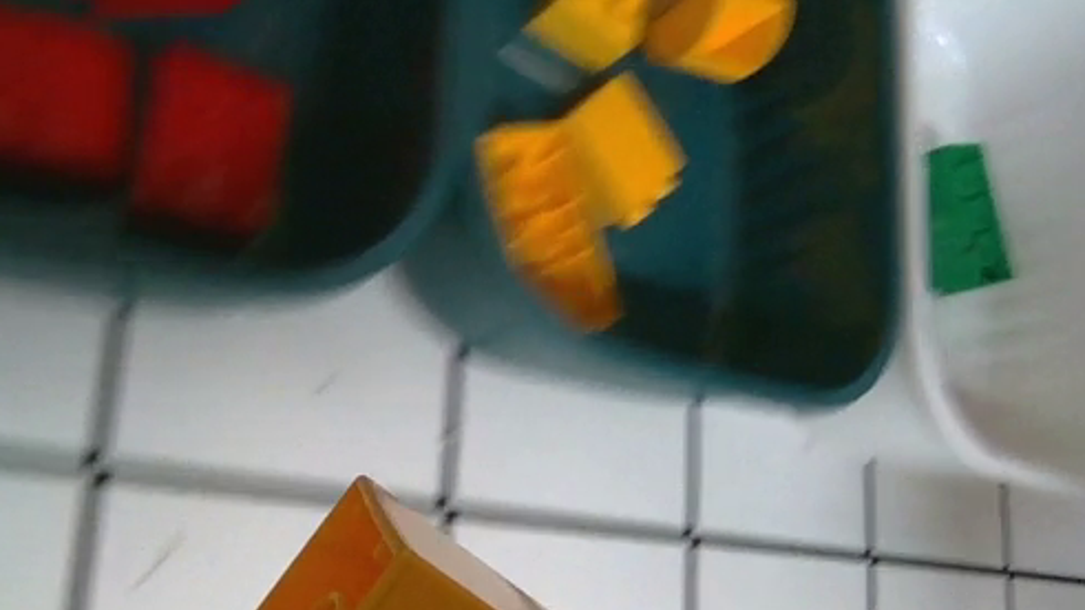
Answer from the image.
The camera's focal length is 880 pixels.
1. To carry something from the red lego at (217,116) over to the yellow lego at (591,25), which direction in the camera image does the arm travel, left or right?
Right
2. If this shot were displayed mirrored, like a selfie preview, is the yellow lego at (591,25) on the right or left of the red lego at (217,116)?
Left
